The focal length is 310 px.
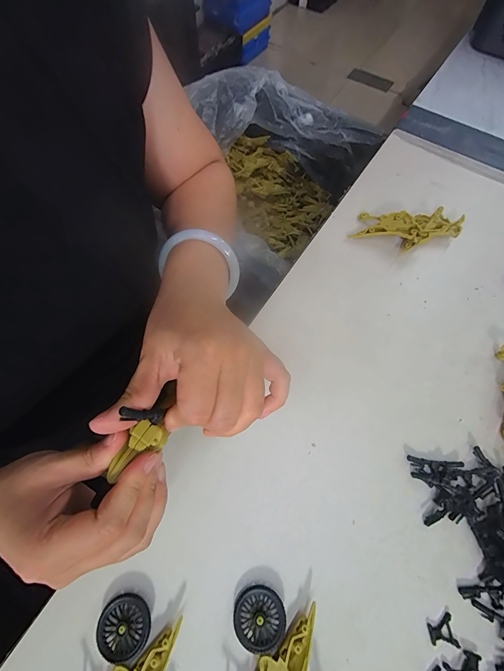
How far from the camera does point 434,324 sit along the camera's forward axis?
342mm

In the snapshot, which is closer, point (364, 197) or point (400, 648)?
point (400, 648)

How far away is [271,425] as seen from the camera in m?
0.29

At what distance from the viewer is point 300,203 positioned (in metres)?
0.79

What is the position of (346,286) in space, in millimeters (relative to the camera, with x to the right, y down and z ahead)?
(110, -57, 359)

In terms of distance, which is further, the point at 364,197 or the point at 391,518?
the point at 364,197

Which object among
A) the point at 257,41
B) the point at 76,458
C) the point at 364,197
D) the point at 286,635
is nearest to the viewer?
the point at 76,458

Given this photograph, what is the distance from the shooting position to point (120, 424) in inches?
6.51

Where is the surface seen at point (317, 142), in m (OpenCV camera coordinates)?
(0.150, -0.442, 0.704)

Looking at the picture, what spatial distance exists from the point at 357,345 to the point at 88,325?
0.32 m

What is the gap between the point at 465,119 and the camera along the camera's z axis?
49.1 cm

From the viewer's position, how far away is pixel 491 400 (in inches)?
12.09

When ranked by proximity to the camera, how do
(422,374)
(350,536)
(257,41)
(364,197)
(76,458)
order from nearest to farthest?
(76,458) → (350,536) → (422,374) → (364,197) → (257,41)

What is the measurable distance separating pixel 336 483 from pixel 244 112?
726mm

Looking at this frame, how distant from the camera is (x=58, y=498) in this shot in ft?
0.55

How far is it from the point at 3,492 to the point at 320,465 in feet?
0.76

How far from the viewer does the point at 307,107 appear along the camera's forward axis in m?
0.65

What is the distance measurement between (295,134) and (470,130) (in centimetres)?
36.7

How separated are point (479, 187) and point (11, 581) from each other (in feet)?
3.80

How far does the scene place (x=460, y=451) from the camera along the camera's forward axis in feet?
0.93

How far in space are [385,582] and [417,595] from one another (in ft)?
0.08

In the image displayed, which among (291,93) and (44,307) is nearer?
(44,307)

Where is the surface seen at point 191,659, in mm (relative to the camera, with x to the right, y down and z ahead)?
(-44, 237, 225)
